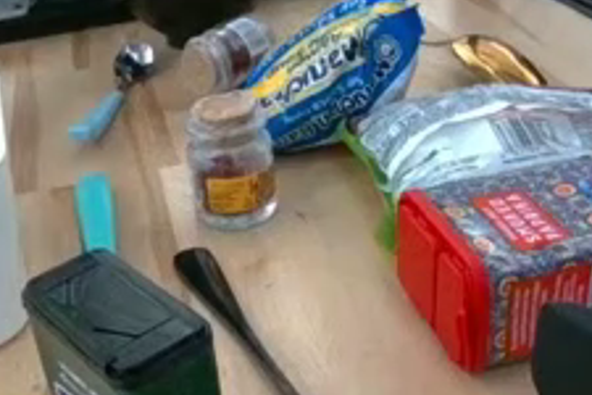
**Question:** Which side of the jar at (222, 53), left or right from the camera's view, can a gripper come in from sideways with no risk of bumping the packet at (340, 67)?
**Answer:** Left.

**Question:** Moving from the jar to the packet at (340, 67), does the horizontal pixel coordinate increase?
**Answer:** Yes.

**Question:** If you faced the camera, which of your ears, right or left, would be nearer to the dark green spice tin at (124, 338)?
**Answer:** Right.

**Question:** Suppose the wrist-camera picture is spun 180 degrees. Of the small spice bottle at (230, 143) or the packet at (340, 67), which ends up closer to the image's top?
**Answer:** The small spice bottle.

